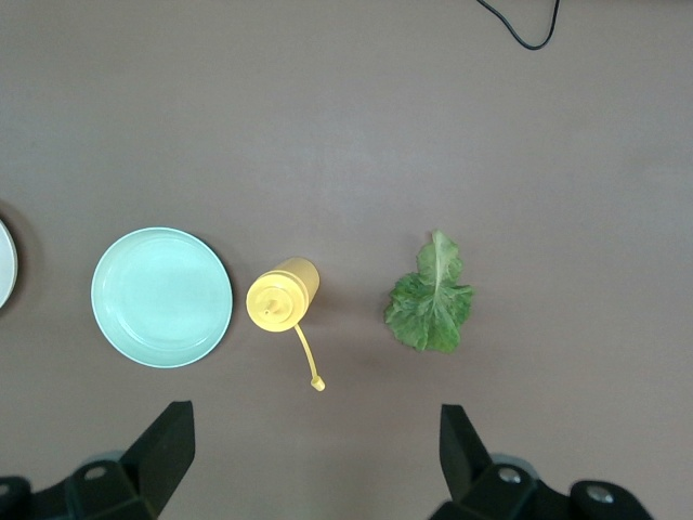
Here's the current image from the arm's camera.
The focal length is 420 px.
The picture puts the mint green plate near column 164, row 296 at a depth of 595 mm.
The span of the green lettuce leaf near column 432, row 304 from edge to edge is 107 mm.
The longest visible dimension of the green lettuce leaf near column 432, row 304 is 157 mm.
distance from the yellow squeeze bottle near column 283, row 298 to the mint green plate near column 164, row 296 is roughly 261 mm
